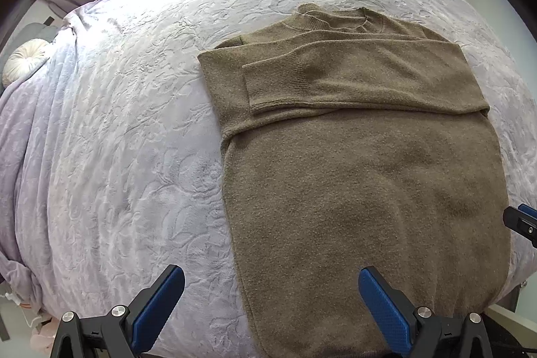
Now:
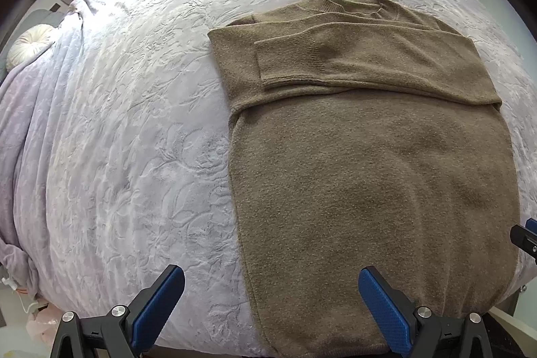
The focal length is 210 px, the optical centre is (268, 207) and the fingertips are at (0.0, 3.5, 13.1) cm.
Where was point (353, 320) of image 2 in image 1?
[344, 329]
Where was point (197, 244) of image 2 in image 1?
[196, 263]
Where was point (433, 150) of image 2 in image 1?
[418, 164]
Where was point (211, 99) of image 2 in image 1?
[203, 124]
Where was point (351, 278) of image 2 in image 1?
[339, 290]
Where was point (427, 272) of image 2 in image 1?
[414, 283]
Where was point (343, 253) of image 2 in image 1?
[331, 268]
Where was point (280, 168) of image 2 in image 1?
[270, 191]
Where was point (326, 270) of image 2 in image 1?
[316, 284]
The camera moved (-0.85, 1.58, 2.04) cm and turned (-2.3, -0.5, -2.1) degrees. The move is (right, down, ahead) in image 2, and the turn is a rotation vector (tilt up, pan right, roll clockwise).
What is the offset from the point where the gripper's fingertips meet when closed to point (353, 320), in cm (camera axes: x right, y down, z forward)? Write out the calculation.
Match in image 1: (344, 329)
Lens distortion: too large to triangulate
Estimated depth ≈ 19.3 cm
Right of the camera ≈ 9.3 cm
Down from the camera ≈ 12.3 cm
From the fingertips = (right, down, depth) - fingertips = (9.3, 12.3, 19.3) - (0.0, 3.5, 13.1) = (9.3, 8.8, 6.2) cm
Would closing now pinch that exact spot? no
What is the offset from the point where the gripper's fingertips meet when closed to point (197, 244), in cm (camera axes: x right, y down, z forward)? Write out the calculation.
Match in image 1: (196, 263)
Lens distortion: small
Corrected for the turn = (196, 263) rotated by (2.3, 0.5, 2.1) degrees = (197, 251)
Shift in y = 251 - 244 = 7 px, too small to triangulate
Estimated depth ≈ 27.3 cm
Right of the camera ≈ -9.7 cm
Down from the camera ≈ 5.0 cm
From the fingertips = (right, down, depth) - fingertips = (-9.7, 5.0, 27.3) - (0.0, 3.5, 13.1) = (-9.7, 1.5, 14.2) cm
Would closing now pinch that exact spot? no
